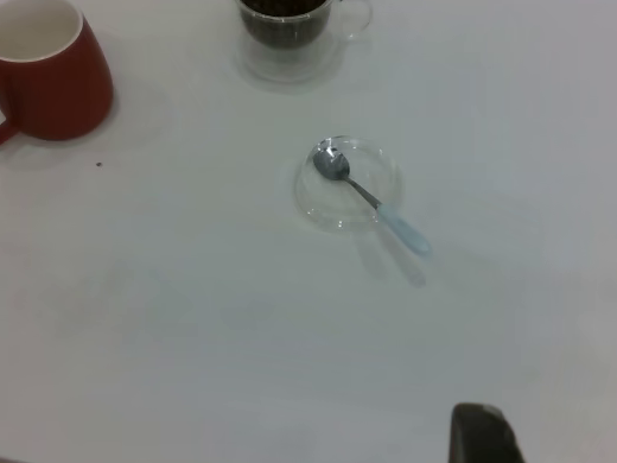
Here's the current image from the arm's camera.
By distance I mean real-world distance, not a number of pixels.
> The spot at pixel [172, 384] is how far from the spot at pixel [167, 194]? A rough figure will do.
0.16 m
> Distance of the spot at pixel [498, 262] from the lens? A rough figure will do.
0.54 m
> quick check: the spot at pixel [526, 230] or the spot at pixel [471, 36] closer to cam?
the spot at pixel [526, 230]
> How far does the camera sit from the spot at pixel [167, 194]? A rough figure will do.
0.57 m
